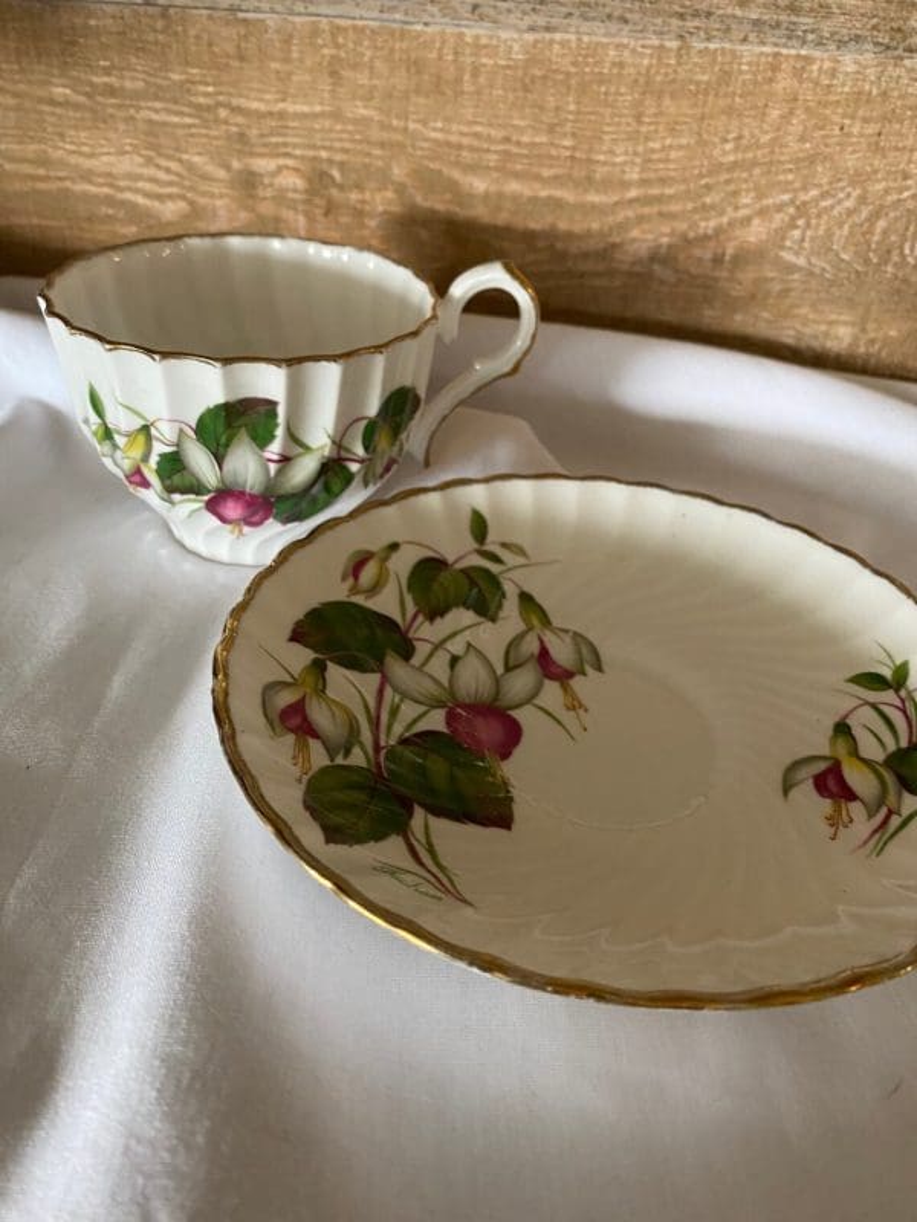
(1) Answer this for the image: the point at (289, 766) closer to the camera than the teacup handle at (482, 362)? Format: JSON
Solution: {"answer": true}
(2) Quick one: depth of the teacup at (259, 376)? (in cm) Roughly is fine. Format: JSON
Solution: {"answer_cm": 32}
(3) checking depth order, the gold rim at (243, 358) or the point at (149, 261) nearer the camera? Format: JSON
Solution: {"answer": "gold rim at (243, 358)"}
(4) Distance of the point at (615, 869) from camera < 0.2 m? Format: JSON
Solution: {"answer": false}
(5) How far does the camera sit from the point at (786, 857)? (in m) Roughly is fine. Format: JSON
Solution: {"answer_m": 0.28}
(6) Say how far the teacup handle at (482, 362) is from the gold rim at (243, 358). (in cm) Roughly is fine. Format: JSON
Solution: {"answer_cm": 8}
